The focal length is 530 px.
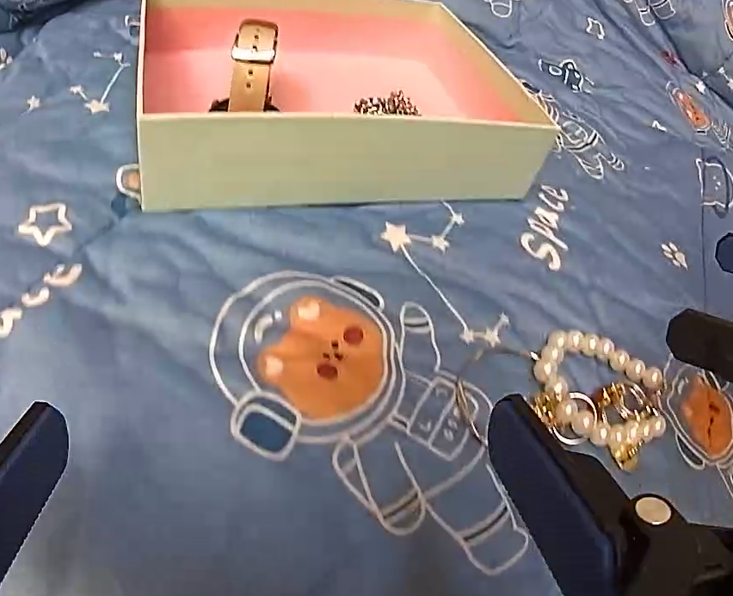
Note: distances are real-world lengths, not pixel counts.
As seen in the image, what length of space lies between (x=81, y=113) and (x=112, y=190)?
0.06m

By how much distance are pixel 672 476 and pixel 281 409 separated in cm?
17.1

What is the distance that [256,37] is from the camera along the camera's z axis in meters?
0.21

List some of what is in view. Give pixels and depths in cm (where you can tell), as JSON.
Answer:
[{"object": "tan-strap watch", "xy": [252, 68], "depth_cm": 21.3}, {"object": "blue space-print quilt", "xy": [21, 274], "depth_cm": 16.3}, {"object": "pearl bracelet", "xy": [599, 386]}, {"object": "silver chain", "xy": [384, 103]}]

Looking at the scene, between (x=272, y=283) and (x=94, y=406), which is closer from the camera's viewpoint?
(x=94, y=406)

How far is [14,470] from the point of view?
0.08 metres

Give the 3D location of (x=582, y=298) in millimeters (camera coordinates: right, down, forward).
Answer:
(106, 2, 244)

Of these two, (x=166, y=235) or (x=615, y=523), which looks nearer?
(x=615, y=523)

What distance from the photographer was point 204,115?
0.18m

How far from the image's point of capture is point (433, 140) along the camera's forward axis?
22.3 cm

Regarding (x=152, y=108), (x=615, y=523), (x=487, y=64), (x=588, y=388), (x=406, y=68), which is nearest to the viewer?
(x=615, y=523)

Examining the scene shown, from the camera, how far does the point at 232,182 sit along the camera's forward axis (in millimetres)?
207

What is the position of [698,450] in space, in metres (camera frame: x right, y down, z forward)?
(0.160, 0.074, 0.208)

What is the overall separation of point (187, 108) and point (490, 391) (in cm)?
20.5

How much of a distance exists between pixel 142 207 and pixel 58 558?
144mm

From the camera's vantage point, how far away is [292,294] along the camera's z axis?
19.6 cm

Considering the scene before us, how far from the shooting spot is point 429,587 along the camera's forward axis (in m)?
0.14

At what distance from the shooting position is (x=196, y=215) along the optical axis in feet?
0.68
